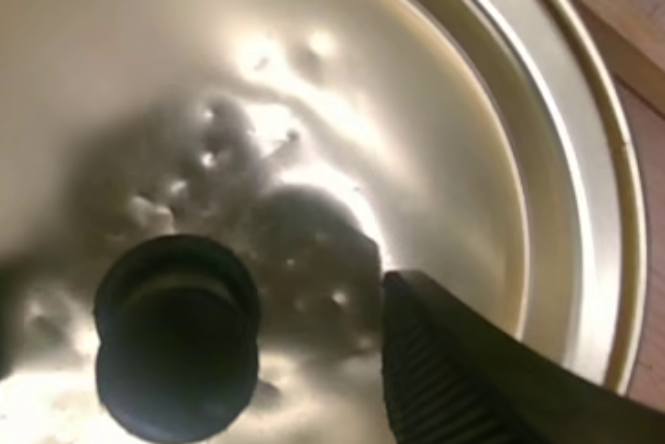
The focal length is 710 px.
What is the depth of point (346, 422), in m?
0.14
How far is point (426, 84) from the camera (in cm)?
13.8
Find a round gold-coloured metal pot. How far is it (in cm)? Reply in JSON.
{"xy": [105, 22], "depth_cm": 13.3}
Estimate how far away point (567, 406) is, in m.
0.08
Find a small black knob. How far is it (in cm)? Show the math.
Pixel: (178, 311)
Edges: (101, 339), (254, 339)
Size in the image = 254 - 101 = 153 px
Physical size ≈ 2.3 cm
Depth = focal length * physical size / size in the image = 710 * 2.3 / 153 = 10.7 cm
